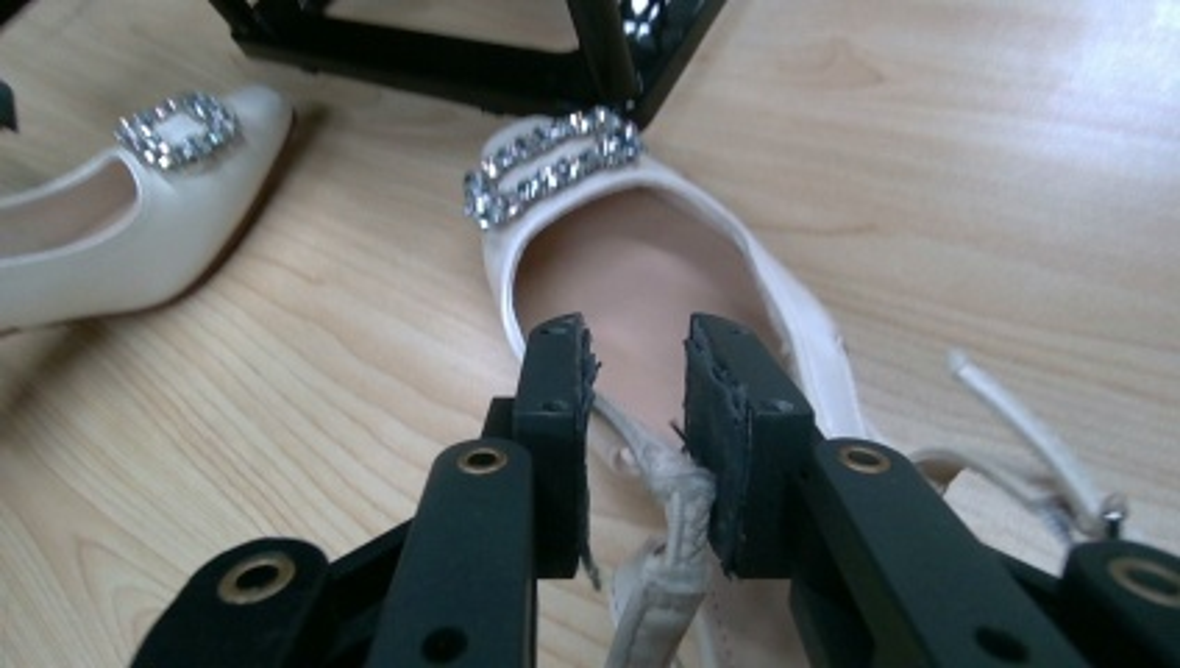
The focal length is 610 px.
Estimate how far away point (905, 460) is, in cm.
7.0
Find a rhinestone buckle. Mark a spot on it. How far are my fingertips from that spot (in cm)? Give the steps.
Where the fingertips would meet: pixel (636, 369), depth ≈ 11.2 cm
Rhinestone buckle: pixel (193, 112), depth ≈ 26.0 cm
Ahead = object depth - fingertip depth = 26.0 - 11.2 = 14.8 cm
Right of the fingertips ≈ -18.0 cm
Down from the fingertips ≈ -10.2 cm
Straight-line distance = sqrt(ahead^2 + right^2 + down^2) = sqrt(14.8^2 + (-18.0)^2 + (-10.2)^2) = 25.4 cm
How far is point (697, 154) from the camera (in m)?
0.222
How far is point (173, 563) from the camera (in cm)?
20.7
